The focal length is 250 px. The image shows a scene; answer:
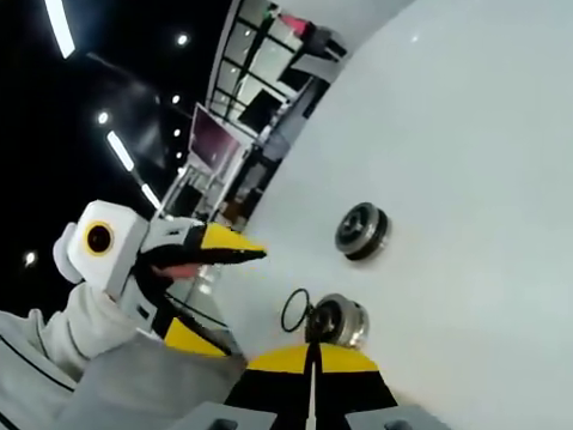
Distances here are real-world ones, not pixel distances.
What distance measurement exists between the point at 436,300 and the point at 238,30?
13.150 ft

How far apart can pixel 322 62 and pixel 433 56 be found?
1967 mm

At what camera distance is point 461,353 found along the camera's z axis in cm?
7.6

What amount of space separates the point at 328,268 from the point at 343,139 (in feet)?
0.761

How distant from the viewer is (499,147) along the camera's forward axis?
0.107m

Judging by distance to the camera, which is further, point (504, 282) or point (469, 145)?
point (469, 145)

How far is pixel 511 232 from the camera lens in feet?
0.269

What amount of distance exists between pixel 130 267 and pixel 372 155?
264mm

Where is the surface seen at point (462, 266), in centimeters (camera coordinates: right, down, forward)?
(8.6, 2.5, 10.1)

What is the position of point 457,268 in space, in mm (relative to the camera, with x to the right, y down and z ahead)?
(84, 27, 102)

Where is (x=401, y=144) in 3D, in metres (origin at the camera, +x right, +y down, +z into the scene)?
(0.107, -0.068, 0.215)

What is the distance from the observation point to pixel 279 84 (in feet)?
12.153

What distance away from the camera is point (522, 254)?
7.2cm

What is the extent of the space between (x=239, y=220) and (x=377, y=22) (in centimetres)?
353.6

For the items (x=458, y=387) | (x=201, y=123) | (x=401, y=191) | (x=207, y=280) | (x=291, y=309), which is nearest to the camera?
(x=458, y=387)

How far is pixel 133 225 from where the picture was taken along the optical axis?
0.623 ft

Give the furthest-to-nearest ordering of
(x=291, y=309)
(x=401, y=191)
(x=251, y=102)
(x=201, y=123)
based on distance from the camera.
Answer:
(x=251, y=102)
(x=201, y=123)
(x=291, y=309)
(x=401, y=191)

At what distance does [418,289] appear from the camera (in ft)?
0.389

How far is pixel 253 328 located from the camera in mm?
280

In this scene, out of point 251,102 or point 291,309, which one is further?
point 251,102

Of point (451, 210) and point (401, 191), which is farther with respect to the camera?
point (401, 191)

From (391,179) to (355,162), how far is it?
0.089 m

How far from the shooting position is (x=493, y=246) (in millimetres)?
89
